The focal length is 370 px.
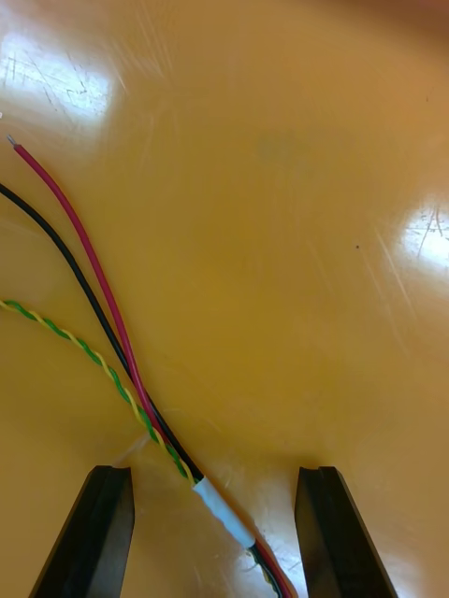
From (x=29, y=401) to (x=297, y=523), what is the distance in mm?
83

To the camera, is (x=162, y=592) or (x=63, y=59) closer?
(x=63, y=59)

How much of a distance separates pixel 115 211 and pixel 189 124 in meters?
0.029

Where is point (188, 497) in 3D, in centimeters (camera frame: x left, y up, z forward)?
(0.8, -5.8, 10.7)

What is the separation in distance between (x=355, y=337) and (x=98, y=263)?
0.071m

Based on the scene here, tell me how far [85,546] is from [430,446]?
9.1 centimetres

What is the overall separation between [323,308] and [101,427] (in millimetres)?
71

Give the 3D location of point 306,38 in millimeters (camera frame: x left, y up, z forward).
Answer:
(-22, 63, 88)

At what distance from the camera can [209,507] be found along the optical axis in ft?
0.343

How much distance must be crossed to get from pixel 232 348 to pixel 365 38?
8.3 centimetres

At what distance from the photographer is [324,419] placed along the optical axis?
4.01 inches

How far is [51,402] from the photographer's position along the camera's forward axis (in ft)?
0.345

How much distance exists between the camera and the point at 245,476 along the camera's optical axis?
0.106m

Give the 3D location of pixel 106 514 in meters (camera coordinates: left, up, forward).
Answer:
(0.026, -0.050, 0.085)

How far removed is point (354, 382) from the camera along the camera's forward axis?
100mm

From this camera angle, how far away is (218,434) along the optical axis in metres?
0.104

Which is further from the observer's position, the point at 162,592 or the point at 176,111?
the point at 162,592

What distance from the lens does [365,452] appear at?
10.3cm

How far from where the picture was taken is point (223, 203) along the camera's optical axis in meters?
0.095

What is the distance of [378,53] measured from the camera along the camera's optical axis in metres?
0.088
